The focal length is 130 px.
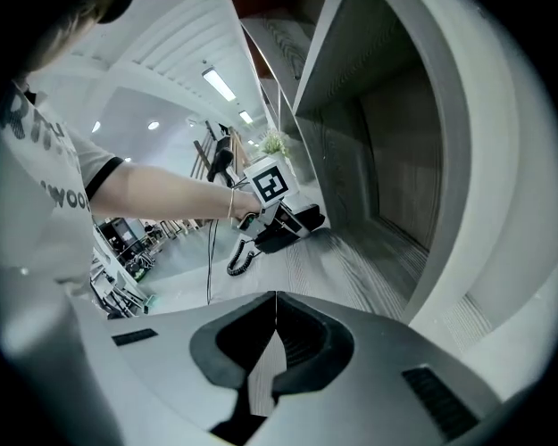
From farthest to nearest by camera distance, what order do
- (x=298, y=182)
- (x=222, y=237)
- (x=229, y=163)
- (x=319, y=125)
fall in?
1. (x=222, y=237)
2. (x=229, y=163)
3. (x=298, y=182)
4. (x=319, y=125)

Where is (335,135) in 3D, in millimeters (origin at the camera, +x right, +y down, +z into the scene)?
(107, -169, 223)

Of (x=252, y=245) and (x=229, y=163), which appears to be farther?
(x=229, y=163)

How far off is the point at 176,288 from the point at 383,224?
2.433m

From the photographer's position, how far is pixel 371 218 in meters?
0.294

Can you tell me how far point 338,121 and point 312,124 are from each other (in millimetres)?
54

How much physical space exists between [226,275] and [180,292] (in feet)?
6.667

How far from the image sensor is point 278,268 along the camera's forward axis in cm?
29.1

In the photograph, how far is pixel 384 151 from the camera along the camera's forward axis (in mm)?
200

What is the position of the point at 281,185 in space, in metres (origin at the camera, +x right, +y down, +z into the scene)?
(0.005, -0.069, 0.245)

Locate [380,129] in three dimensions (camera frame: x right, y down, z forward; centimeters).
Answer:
(18.2, -16.9, 18.1)

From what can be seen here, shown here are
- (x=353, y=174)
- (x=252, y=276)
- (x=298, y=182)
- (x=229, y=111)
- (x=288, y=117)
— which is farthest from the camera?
(x=229, y=111)

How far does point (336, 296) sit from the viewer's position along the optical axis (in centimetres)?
18.3

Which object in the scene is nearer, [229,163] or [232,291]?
[232,291]

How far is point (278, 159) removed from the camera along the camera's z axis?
0.635 meters

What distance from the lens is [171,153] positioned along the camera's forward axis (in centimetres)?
285.9

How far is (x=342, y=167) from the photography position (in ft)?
0.823

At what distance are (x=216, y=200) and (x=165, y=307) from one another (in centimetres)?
229.3

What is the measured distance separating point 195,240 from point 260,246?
8.654 feet

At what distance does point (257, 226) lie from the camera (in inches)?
11.54

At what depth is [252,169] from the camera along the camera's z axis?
25.3 centimetres

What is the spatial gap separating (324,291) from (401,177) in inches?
9.43

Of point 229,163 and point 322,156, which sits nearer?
point 322,156
